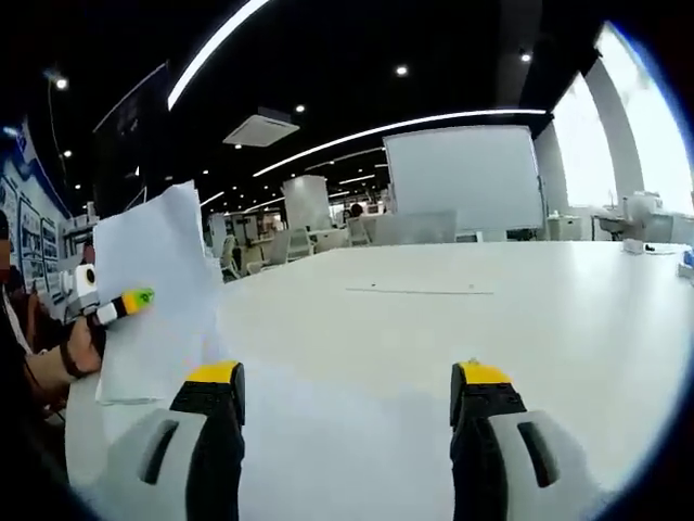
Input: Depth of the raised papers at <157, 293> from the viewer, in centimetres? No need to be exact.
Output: 23 cm
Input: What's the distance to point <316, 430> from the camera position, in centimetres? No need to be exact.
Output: 14 cm
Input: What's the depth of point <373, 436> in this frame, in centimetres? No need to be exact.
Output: 13 cm
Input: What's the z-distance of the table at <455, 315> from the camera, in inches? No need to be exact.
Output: 12 in
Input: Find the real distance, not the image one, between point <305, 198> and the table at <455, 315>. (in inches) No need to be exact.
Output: 190 in
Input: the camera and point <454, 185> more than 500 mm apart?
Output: yes
